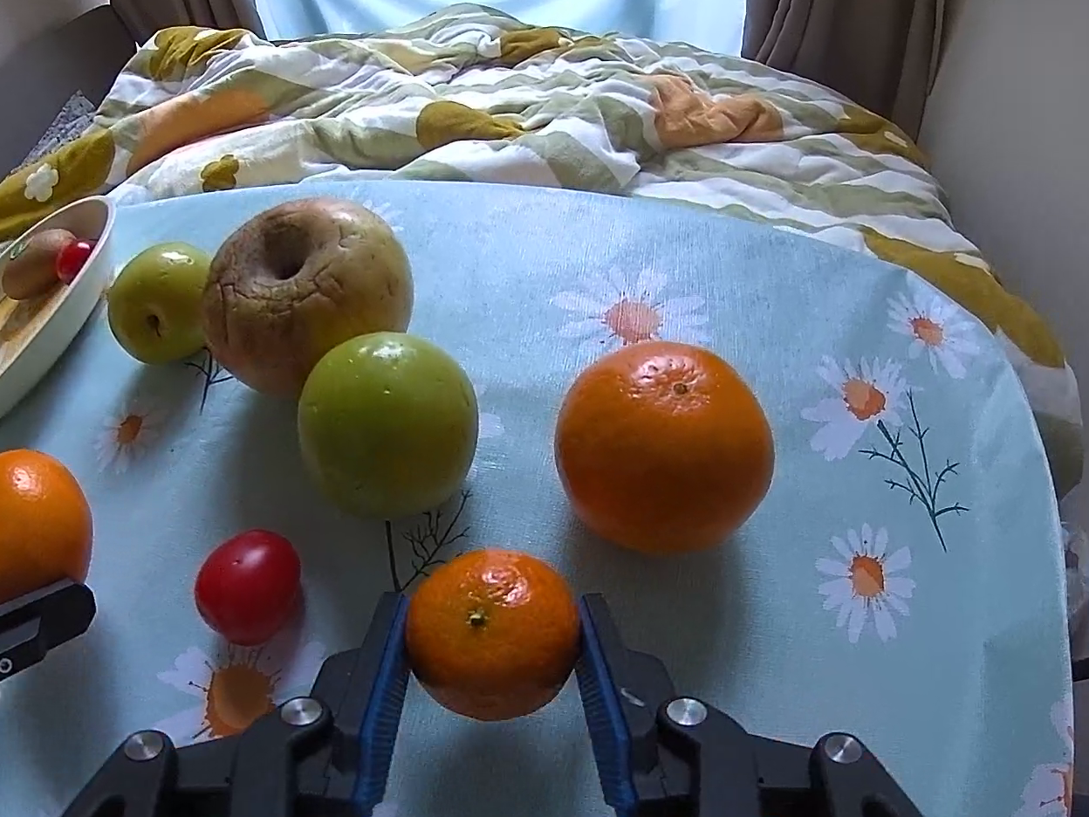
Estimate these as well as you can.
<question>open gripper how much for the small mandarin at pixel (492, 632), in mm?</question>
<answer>Edge to edge, the small mandarin at pixel (492, 632) spans 35 mm.</answer>
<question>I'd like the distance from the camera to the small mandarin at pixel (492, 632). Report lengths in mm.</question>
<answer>The z-distance from the camera to the small mandarin at pixel (492, 632) is 96 mm.</answer>
